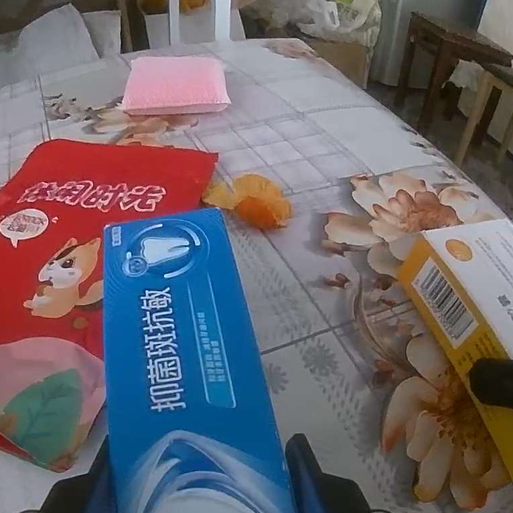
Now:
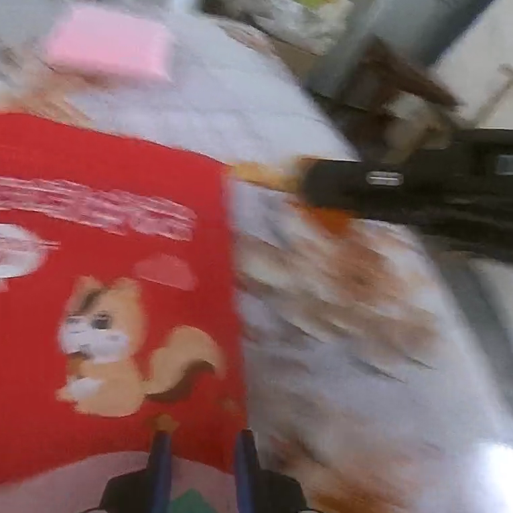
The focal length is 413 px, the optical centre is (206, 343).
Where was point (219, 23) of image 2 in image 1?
[263, 43]
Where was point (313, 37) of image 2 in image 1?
[357, 30]
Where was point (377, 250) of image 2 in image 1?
[445, 202]
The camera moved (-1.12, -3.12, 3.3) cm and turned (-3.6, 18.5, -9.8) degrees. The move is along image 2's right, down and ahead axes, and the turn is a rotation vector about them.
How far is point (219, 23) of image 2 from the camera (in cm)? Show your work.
Match in image 1: (263, 43)
Lens distortion: too large to triangulate
Depth: about 38.1 cm
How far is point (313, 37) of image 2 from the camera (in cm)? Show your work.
Match in image 1: (357, 30)
Lens distortion: too large to triangulate
Depth: about 124.6 cm
